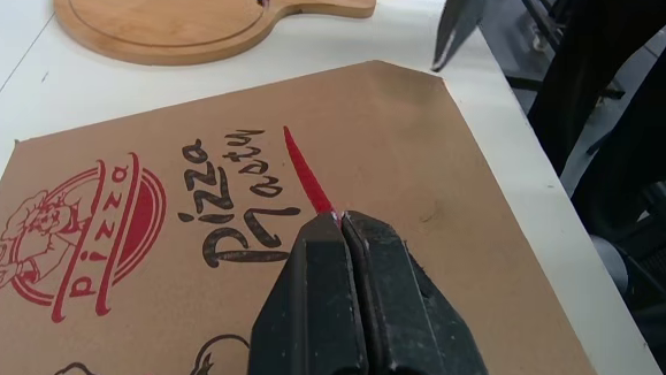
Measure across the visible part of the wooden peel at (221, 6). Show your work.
True span ≈ 28.8 cm
Edges: (52, 6), (375, 6)
Span in pixels = 375 - 52 = 323 px
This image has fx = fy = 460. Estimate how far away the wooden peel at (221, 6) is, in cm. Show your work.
Distance from the camera = focal length × true span / span in pixels = 460 × 28.8 / 323 = 41.0 cm
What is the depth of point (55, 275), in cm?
15.3
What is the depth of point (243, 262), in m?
0.142
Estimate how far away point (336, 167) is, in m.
0.162
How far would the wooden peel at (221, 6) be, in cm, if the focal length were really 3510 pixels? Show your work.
Distance from the camera = focal length × true span / span in pixels = 3510 × 28.8 / 323 = 313.0 cm
